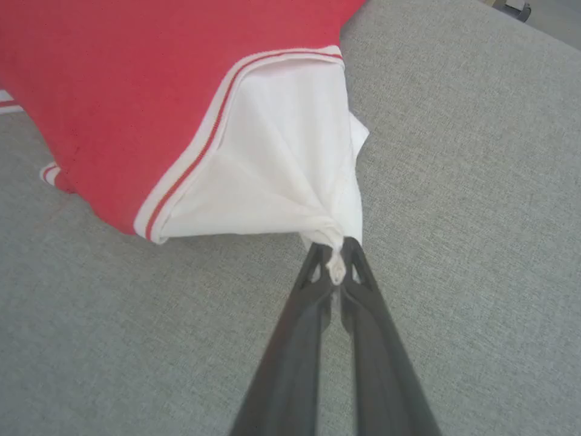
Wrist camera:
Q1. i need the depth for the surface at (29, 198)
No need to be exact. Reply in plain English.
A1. Judging by eye, the surface at (29, 198) is 8 inches from the camera.

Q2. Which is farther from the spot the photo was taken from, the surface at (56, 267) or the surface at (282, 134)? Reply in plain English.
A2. Of the pair the surface at (56, 267) and the surface at (282, 134), the one farther out is the surface at (56, 267).

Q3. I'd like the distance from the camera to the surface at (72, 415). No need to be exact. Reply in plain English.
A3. The camera sees the surface at (72, 415) at a depth of 7 inches.

